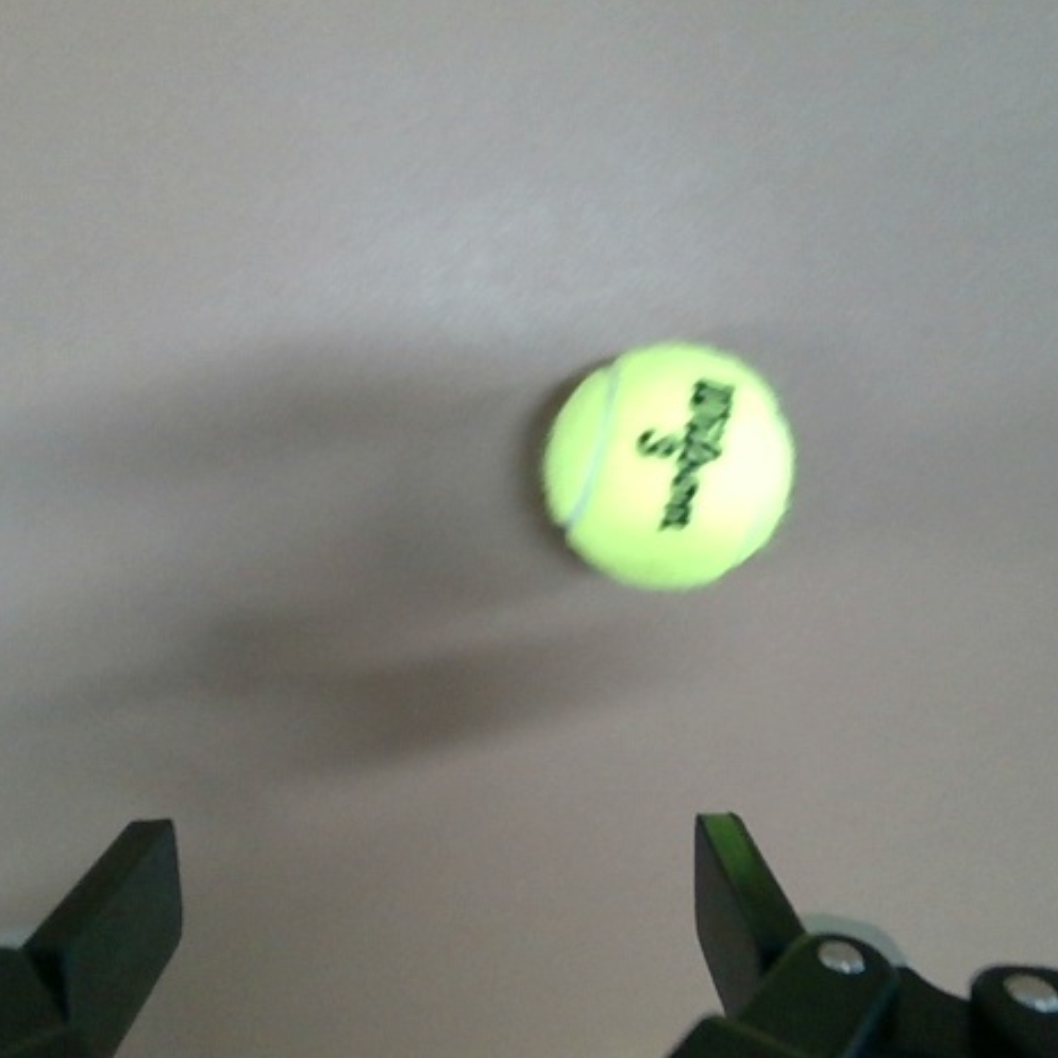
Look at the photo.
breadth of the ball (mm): 70
